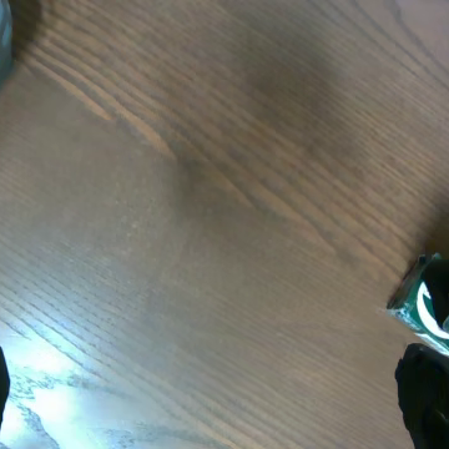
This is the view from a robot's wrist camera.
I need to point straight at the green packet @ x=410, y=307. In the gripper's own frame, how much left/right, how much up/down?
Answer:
175 millimetres right; 135 millimetres down
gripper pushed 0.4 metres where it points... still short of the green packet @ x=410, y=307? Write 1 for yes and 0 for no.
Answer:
0
